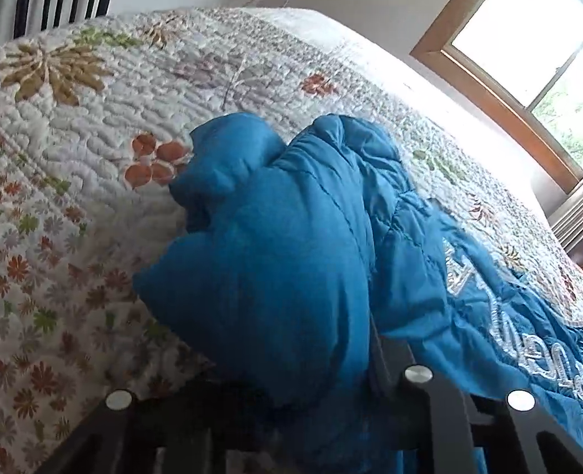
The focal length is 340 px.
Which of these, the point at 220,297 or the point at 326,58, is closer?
the point at 220,297

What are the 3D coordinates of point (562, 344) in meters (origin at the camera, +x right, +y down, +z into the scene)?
(0.238, 0.099, 0.223)

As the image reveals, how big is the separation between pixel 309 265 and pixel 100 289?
128 mm

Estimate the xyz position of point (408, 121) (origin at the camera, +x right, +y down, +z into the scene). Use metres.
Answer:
(0.213, -0.211, 0.575)

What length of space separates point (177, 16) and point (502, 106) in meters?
1.97

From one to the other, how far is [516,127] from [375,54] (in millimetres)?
1360

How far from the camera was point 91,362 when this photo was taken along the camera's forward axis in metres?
0.13

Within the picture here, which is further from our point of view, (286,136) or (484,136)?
(484,136)

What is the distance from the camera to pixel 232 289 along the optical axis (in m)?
0.08

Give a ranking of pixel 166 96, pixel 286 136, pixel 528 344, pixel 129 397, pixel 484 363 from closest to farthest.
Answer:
pixel 129 397
pixel 484 363
pixel 528 344
pixel 166 96
pixel 286 136

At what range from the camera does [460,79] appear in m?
1.70

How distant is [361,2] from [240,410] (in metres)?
2.07

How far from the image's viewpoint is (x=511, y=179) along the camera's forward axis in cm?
78.5

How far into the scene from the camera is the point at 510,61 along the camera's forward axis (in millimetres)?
1590

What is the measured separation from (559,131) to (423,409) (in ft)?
8.20

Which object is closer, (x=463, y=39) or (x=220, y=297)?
(x=220, y=297)

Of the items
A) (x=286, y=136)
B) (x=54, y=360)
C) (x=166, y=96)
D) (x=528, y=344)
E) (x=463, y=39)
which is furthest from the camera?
(x=463, y=39)

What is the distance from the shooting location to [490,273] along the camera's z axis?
241 millimetres

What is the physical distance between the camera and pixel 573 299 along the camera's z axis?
47.4 centimetres

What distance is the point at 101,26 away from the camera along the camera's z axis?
0.33 meters

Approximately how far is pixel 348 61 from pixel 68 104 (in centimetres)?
65.6

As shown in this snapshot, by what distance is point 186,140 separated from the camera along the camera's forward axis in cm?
26.4

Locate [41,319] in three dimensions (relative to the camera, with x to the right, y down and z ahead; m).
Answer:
(-0.122, 0.040, 0.129)
